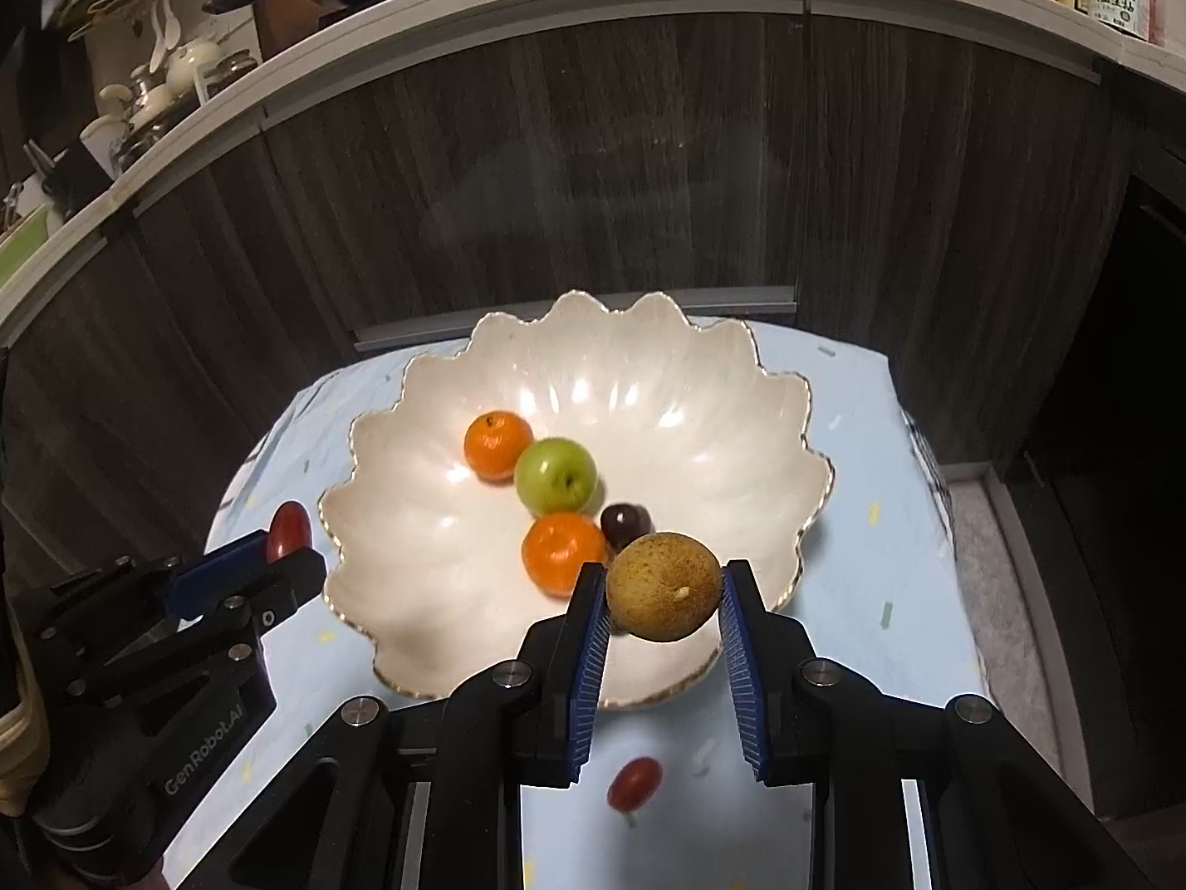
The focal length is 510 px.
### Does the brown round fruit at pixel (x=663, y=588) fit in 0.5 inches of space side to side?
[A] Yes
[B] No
B

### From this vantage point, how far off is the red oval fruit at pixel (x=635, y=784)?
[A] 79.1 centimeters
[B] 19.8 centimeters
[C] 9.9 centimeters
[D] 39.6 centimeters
B

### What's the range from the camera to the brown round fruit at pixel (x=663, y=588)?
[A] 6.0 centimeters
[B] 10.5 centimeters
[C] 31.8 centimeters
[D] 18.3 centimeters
B

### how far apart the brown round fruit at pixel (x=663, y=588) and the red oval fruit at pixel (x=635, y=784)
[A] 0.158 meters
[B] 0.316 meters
A

